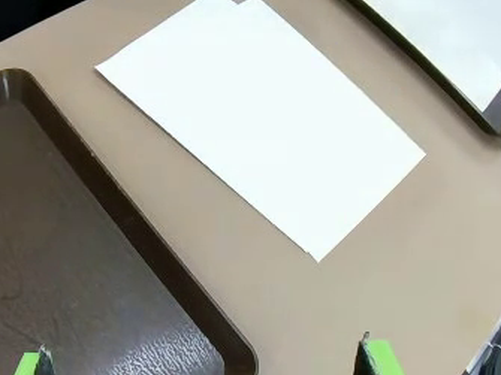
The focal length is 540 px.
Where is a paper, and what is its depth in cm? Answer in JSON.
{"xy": [226, 75], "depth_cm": 60.2}
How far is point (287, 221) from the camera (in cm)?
53.4
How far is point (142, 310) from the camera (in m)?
0.466
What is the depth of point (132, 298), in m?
0.468
